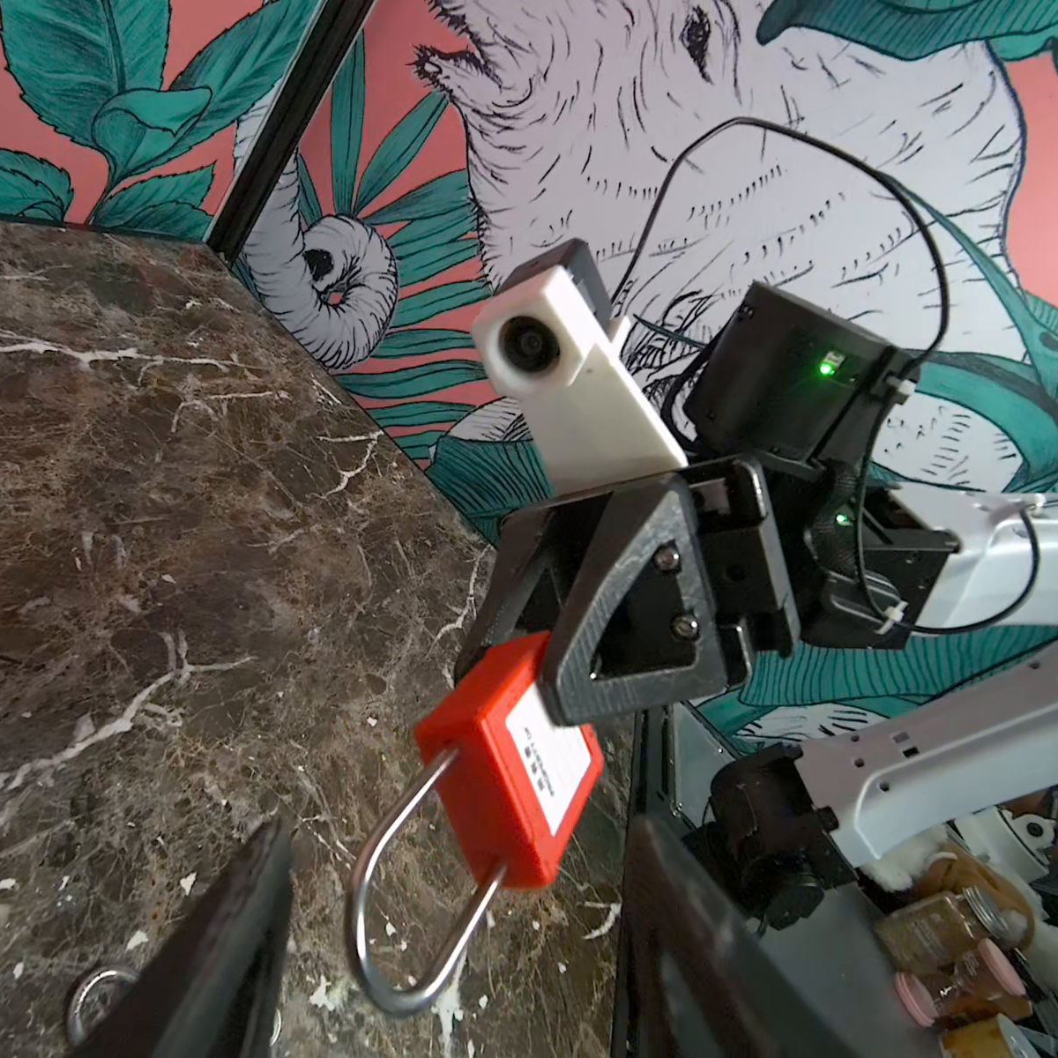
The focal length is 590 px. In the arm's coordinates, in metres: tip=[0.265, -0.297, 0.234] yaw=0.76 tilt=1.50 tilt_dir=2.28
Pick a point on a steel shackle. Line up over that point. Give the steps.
Steel shackle: at (403, 906)
Spot straight below the gripper: below the image
Offset right in the image ≈ 0.134 m
Offset up in the image ≈ 0.119 m
Image right, in the arm's axes = (cos(yaw), sin(yaw)) = (cos(0.76), sin(0.76)) = (0.725, 0.689)
Image up, in the arm's axes = (-sin(yaw), cos(yaw)) = (-0.689, 0.725)
Move = offset right × image right + offset up × image up = 0.134 × (0.725, 0.689) + 0.119 × (-0.689, 0.725) = (0.015, 0.179) m
Target = tip + move = (0.265, -0.297) + (0.015, 0.179) = (0.280, -0.118) m
Distance to move = √(0.015² + 0.179²) = 0.180 m
Lined up to begin with (within 0.02 m)? 0.180 ≥ 0.02, so no
